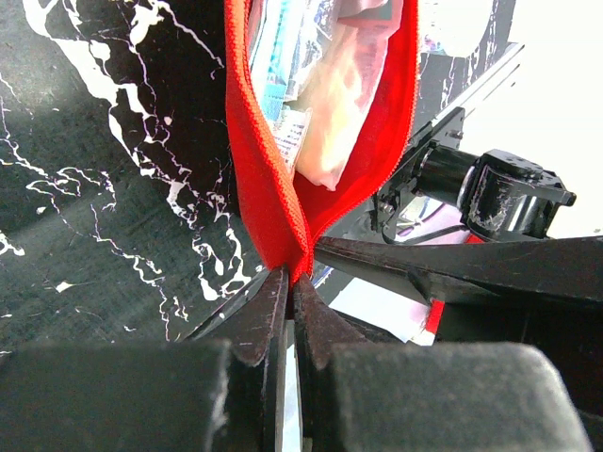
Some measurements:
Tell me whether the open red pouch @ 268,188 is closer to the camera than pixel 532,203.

Yep

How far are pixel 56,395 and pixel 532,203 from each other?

39.9 centimeters

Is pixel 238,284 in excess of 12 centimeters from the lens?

Yep

